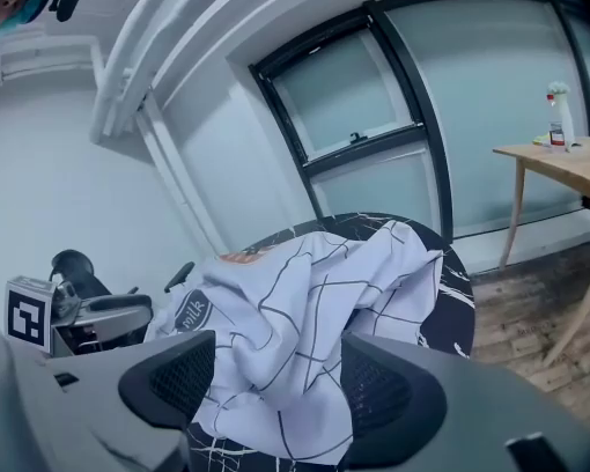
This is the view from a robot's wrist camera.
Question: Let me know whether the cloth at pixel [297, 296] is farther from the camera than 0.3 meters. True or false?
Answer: false

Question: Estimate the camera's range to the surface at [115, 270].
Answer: 0.845 meters

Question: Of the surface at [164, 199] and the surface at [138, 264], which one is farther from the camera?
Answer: the surface at [164, 199]

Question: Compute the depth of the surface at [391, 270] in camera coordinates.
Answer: 0.158 meters

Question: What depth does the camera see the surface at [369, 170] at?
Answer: 1.151 meters

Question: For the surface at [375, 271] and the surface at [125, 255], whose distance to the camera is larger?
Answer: the surface at [125, 255]

